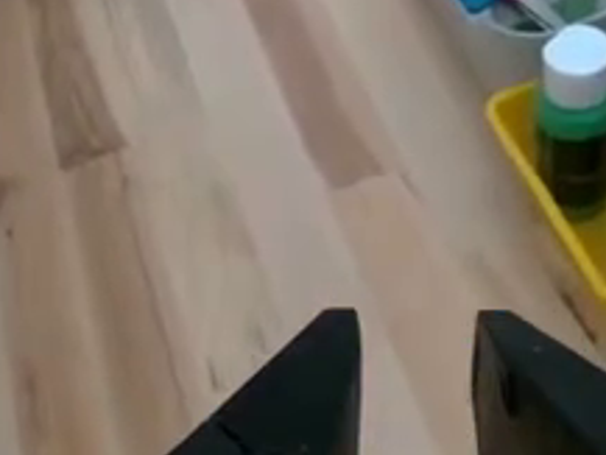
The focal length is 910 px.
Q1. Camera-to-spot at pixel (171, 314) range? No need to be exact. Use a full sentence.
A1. Seen from the camera, the spot at pixel (171, 314) lies at a depth of 446 mm.

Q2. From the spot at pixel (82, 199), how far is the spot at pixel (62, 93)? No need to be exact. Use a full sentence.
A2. Between the spot at pixel (82, 199) and the spot at pixel (62, 93), the distance is 84 mm.

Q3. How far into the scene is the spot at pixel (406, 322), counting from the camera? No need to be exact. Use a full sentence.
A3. From where the picture was taken, the spot at pixel (406, 322) is about 418 mm away.

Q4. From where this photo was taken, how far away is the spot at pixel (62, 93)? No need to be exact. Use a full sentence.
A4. The range from the camera to the spot at pixel (62, 93) is 546 mm.

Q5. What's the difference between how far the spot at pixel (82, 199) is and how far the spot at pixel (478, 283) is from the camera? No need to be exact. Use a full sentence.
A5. Subtracting the depth of the spot at pixel (478, 283) from that of the spot at pixel (82, 199) gives 79 mm.

